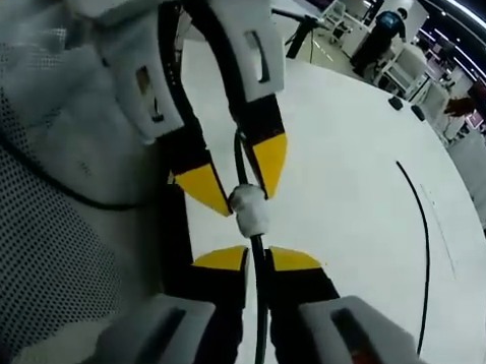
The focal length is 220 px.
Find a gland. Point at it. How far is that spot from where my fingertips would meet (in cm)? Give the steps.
Where the fingertips would meet: pixel (266, 252), depth ≈ 12.5 cm
Gland: pixel (247, 206), depth ≈ 11.6 cm
Forward = object depth − fingertip depth = 11.6 − 12.5 = -0.9 cm
Right of the fingertips ≈ -1.1 cm
Down from the fingertips ≈ -3.3 cm
Straight-line distance = √(forward² + right² + down²) = √((-0.9)² + (-1.1)² + (-3.3)²) = 3.6 cm
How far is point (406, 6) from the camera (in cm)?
358.2
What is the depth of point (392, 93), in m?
2.669
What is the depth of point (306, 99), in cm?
46.1
